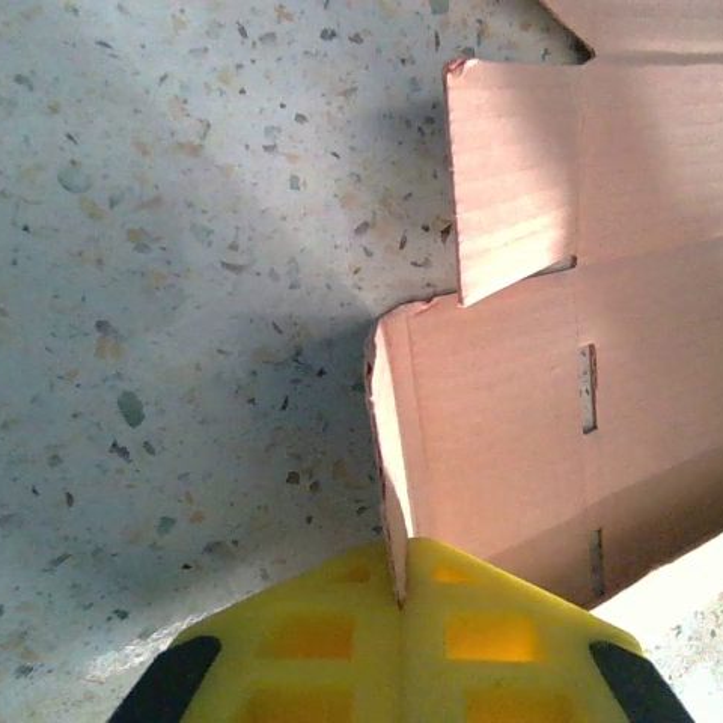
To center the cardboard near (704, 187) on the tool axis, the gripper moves 6.9 centimeters to the right and 4.7 centimeters up.
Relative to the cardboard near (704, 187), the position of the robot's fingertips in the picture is lower.
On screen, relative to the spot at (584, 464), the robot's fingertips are lower.
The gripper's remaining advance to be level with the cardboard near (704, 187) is 7.3 centimeters.
